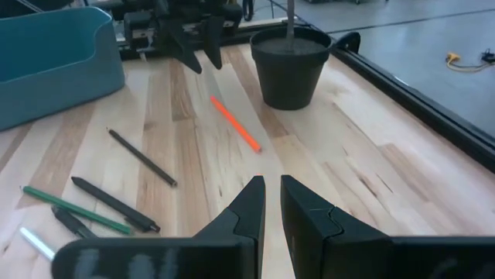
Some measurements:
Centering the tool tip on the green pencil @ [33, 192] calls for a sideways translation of 261 mm to the left.
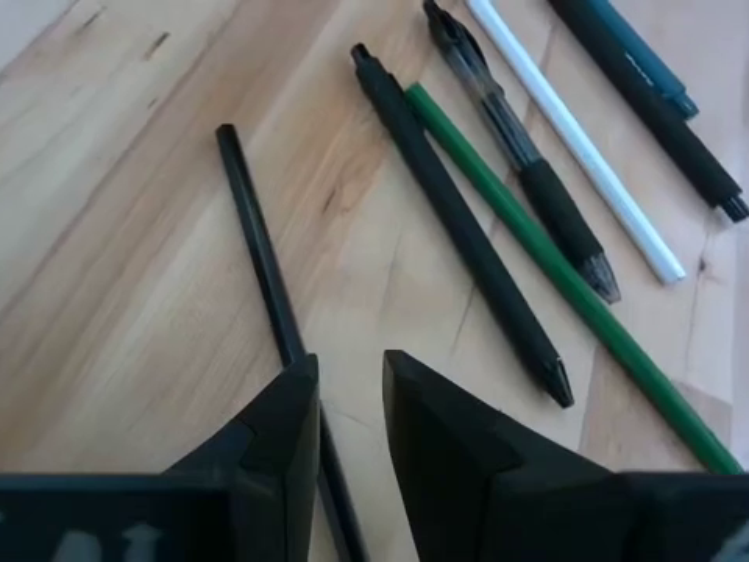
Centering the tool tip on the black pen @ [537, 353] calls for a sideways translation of 61 mm to the right.
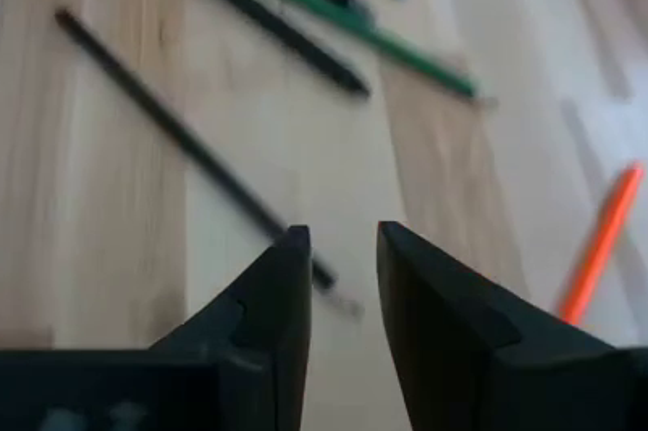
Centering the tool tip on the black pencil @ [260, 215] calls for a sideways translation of 23 mm to the left.
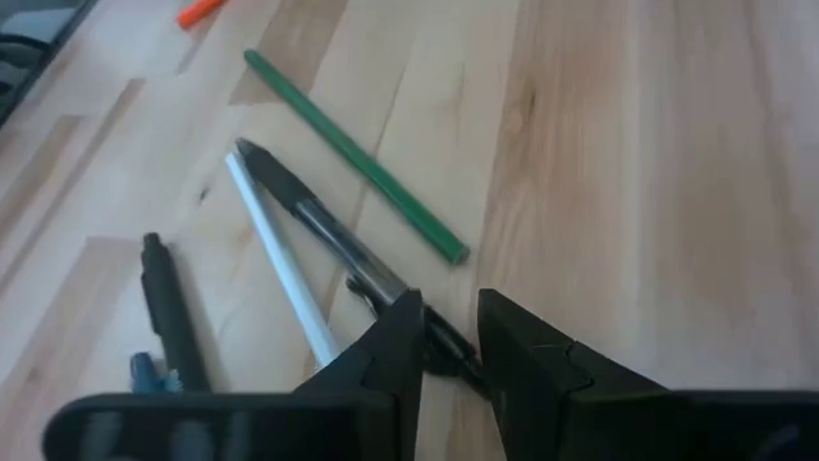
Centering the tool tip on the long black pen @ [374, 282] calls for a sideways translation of 21 mm to the left.
